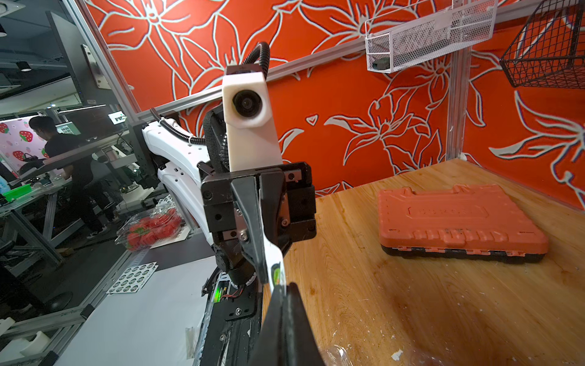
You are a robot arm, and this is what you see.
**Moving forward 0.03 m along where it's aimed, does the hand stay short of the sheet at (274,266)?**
No

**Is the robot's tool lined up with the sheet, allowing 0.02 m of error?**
Yes

